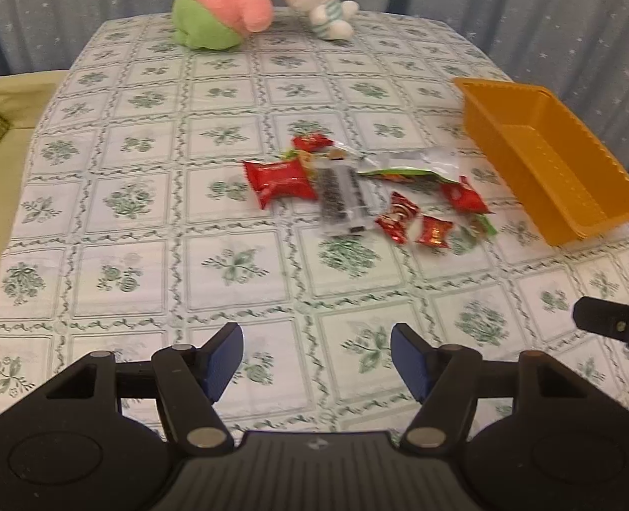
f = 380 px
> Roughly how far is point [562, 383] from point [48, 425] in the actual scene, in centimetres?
Roughly 11.3 cm.
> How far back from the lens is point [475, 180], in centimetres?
41.3 cm.
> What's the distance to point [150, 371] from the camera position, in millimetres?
Close to 87 mm.
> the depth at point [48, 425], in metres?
Roughly 0.054 m from the viewpoint.
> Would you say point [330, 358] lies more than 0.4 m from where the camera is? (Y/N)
N.
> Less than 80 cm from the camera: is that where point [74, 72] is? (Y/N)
Y.
